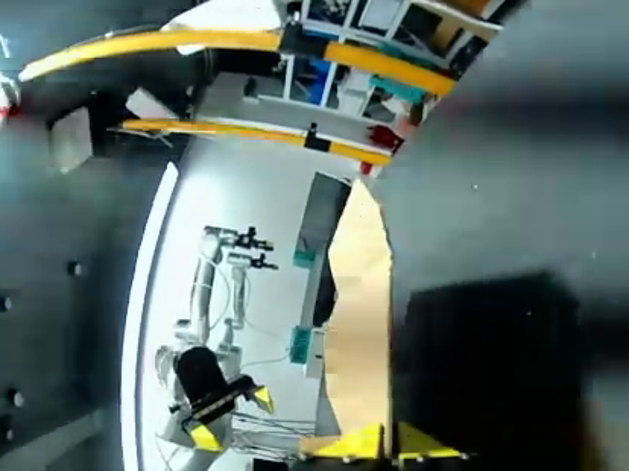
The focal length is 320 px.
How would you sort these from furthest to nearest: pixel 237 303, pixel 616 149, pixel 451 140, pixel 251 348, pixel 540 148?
pixel 251 348, pixel 237 303, pixel 451 140, pixel 540 148, pixel 616 149

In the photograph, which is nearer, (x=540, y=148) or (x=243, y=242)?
(x=540, y=148)

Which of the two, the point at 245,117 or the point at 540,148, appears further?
the point at 245,117

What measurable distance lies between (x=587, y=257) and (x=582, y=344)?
0.126 feet

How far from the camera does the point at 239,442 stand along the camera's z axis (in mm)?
1545

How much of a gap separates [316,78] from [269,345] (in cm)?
284.0

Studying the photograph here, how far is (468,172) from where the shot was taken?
0.24 m

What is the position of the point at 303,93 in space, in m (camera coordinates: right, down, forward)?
(-0.199, -1.637, 3.419)

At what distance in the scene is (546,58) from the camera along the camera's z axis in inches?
6.06

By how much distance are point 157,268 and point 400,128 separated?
297.2 centimetres

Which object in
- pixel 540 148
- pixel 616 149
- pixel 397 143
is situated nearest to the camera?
pixel 616 149

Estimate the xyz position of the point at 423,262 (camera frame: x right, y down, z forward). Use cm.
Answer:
(10.3, 2.4, 29.1)

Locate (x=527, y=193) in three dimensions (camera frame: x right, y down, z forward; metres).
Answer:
(0.121, -0.030, 0.155)

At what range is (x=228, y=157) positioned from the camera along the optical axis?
3.57 m

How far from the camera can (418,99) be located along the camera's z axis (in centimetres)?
236.9

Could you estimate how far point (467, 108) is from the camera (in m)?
0.27

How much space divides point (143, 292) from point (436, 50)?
3.55 m

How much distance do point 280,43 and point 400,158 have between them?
0.953ft

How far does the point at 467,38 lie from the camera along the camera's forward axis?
1.94 m

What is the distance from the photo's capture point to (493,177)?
199 millimetres

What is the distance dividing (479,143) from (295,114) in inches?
138.71

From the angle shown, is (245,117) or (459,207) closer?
(459,207)

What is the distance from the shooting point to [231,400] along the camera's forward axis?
15.87 inches
